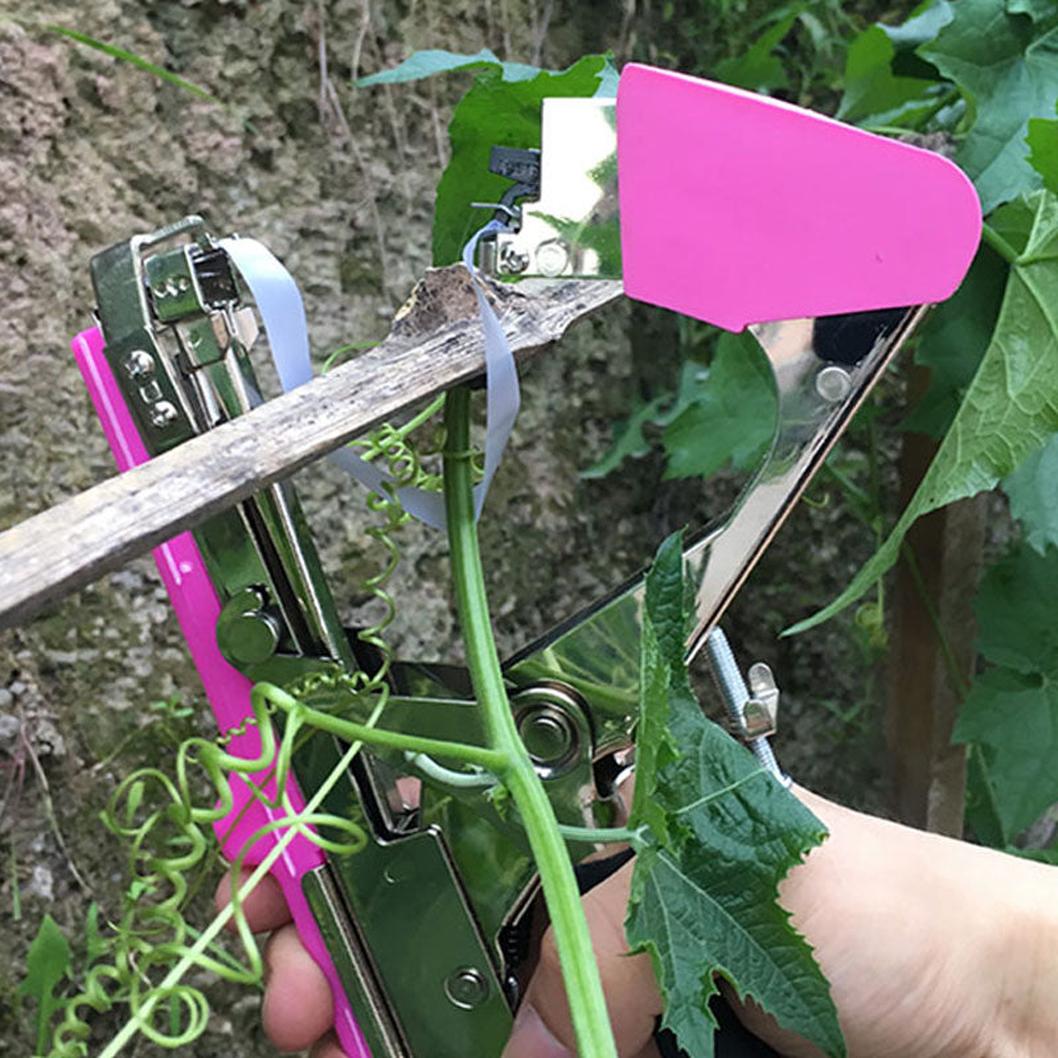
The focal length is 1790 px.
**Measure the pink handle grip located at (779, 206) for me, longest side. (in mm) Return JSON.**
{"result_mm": 72}

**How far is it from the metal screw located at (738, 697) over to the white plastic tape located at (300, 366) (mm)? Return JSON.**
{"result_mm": 125}

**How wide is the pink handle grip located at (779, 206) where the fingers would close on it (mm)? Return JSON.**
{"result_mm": 45}

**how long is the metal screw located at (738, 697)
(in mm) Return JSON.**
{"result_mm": 39}

